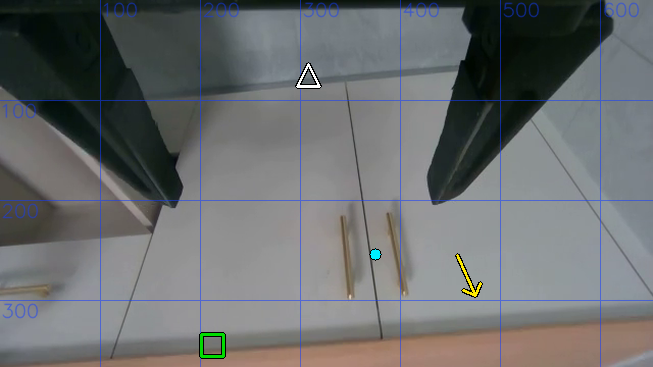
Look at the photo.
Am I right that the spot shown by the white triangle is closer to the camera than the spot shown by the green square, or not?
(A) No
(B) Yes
A

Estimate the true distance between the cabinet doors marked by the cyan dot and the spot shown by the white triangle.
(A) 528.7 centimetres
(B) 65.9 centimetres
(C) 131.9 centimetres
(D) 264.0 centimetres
B

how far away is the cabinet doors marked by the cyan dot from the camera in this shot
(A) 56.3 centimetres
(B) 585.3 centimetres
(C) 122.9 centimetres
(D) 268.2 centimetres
A

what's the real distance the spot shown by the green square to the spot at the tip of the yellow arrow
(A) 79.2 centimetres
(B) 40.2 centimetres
B

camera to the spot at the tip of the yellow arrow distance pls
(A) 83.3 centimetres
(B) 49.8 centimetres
B

